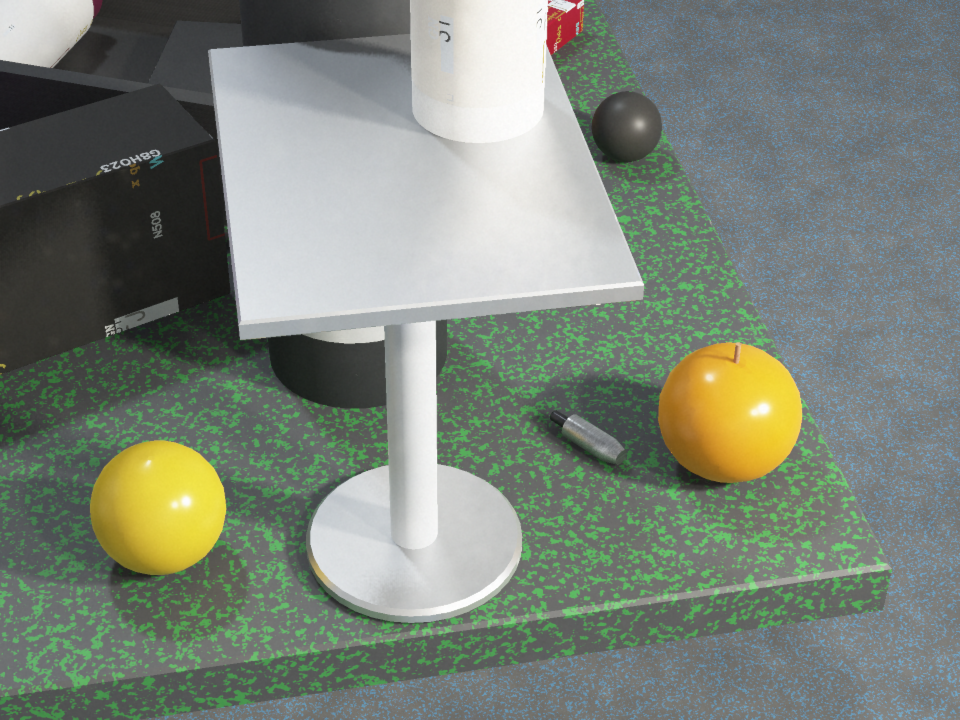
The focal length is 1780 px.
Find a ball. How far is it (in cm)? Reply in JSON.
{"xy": [626, 126], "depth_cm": 99.0}
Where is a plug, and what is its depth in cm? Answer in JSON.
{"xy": [590, 438], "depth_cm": 81.9}
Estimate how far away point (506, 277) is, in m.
0.594
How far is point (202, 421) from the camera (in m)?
0.842
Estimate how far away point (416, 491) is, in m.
0.745
